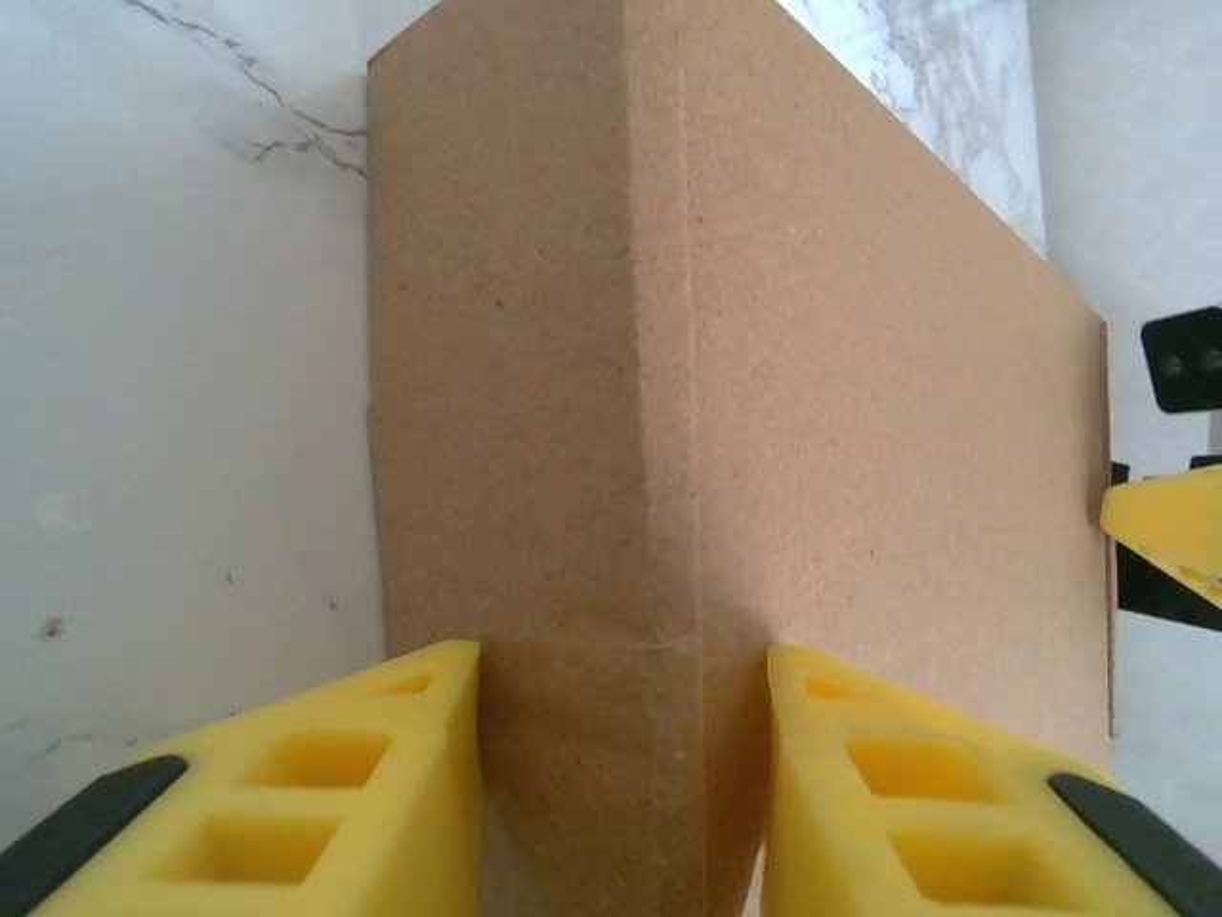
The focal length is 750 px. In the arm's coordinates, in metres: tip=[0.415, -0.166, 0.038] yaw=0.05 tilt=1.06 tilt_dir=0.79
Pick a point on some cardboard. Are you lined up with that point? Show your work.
Cardboard: pixel (732, 386)
Where the gripper would land, going straight down: (615, 688)
Error right in the image ≈ 0.001 m
Error up in the image ≈ 0.037 m
Image right, in the arm's axes = (cos(yaw), sin(yaw)) = (cos(0.05), sin(0.05)) = (0.999, 0.050)
Image up, in the arm's axes = (-sin(yaw), cos(yaw)) = (-0.050, 0.999)
Move = error right × image right + error up × image up = 0.001 × (0.999, 0.050) + 0.037 × (-0.050, 0.999) = (-0.001, 0.037) m
New position = tip + move = (0.415, -0.166) + (-0.001, 0.037) = (0.414, -0.129) m
Length of the move = √((-0.001)² + 0.037²) = 0.037 m
Lined up (within 0.02 m)? 0.037 ≥ 0.02, so no
